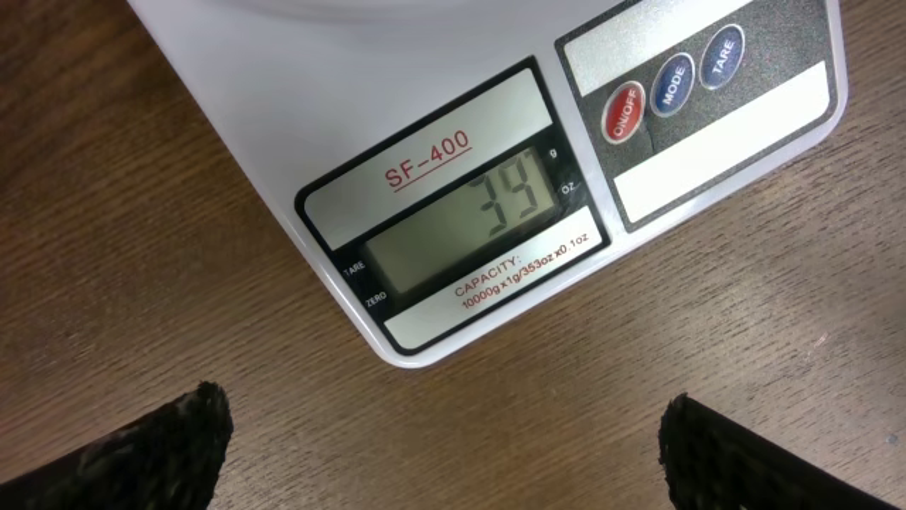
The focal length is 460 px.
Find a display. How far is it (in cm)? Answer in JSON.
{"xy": [504, 199], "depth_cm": 12.1}
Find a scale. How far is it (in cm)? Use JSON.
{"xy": [476, 140], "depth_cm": 11.4}
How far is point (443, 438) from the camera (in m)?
0.159
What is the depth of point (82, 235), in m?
0.129
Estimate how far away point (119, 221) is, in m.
0.129
